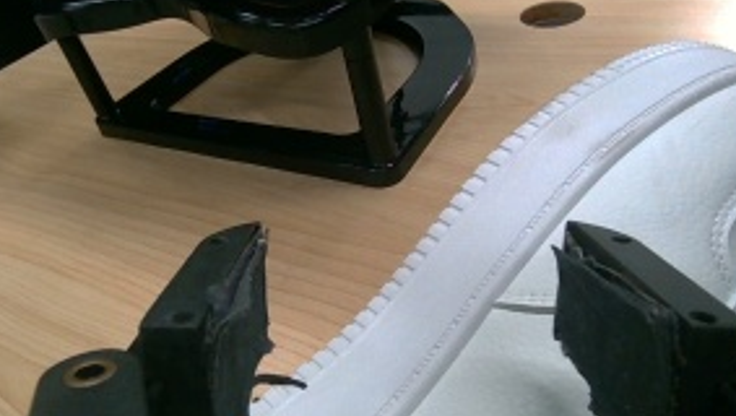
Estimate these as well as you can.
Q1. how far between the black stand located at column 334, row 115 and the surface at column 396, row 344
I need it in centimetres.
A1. 28.2cm

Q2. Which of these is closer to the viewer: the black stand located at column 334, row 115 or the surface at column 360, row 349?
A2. the surface at column 360, row 349

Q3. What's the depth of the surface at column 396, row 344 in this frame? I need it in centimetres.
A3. 13.5cm

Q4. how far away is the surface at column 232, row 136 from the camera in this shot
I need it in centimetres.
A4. 38.4cm

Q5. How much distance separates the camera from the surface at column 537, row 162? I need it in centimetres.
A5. 15.0cm

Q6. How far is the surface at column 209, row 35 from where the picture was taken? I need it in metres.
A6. 0.306m

